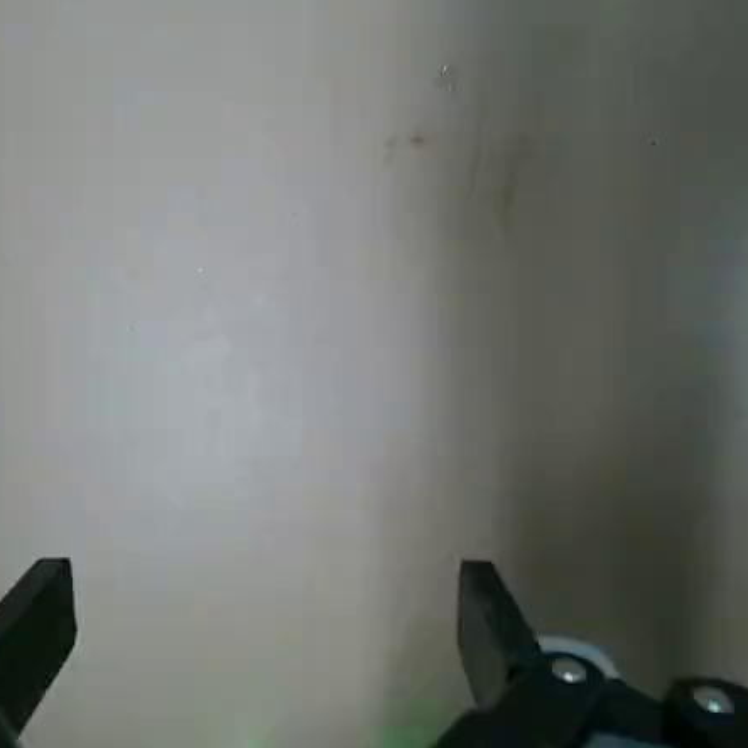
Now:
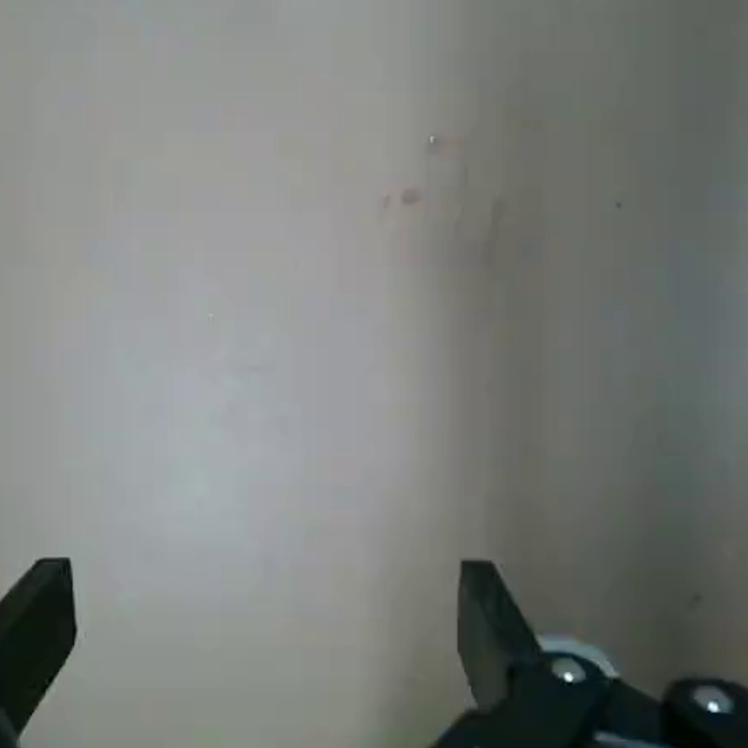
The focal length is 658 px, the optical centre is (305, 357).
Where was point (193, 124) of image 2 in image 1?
[172, 54]
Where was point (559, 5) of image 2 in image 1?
out of view
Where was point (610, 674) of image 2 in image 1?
on the gripper
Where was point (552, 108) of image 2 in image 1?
[583, 30]
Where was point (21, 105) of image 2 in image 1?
out of view
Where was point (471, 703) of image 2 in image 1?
on the gripper
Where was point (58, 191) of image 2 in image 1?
[24, 135]
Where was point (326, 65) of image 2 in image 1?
out of view
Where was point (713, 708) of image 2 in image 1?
on the gripper
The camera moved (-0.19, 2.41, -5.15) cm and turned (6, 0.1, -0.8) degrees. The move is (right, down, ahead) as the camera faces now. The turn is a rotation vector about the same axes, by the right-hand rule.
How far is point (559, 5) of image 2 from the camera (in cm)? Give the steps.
Same point in image 1: out of view, so can't triangulate
Estimated depth ≈ 57.7 cm
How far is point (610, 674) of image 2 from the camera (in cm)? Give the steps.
Same point in image 1: it moves with the camera, so can't triangulate
Estimated depth ≈ 10.0 cm
